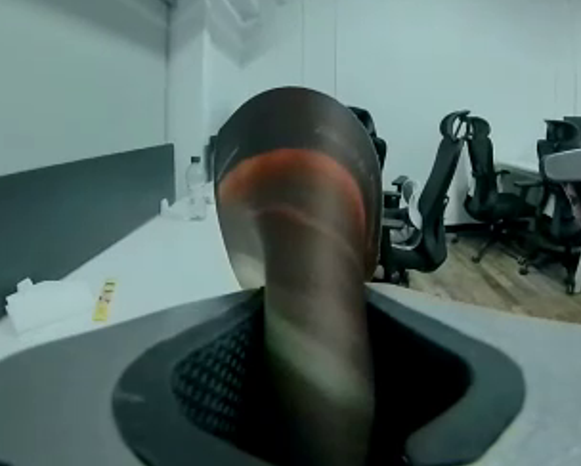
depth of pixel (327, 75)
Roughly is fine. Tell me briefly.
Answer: Pixel (327, 75) sits about 2.2 meters away.
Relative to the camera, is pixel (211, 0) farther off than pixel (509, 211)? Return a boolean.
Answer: False
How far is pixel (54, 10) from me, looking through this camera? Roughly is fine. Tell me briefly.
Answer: I'd say 0.6 meters.
